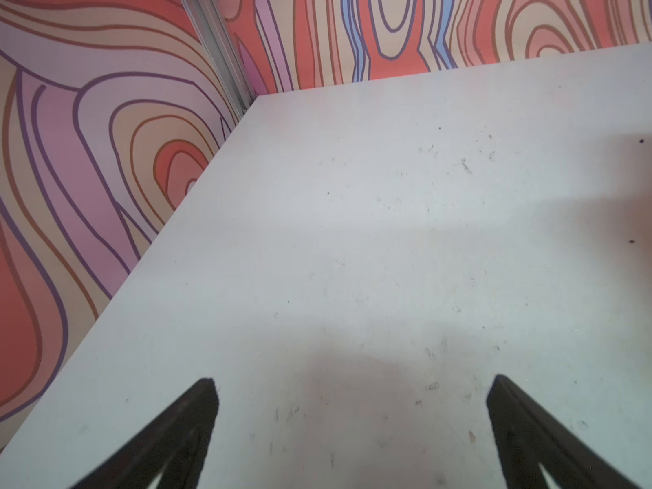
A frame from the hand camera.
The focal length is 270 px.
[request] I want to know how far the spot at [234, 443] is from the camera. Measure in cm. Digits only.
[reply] 16.3
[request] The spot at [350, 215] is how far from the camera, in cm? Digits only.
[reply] 24.7
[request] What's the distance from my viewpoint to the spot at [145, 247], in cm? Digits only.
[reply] 36.1
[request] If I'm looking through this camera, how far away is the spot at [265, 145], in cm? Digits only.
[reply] 36.2
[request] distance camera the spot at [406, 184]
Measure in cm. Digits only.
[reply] 25.2
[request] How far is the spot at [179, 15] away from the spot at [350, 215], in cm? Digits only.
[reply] 39.0
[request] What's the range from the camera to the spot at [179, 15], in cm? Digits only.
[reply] 39.9
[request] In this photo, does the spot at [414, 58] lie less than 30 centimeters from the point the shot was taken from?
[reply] no
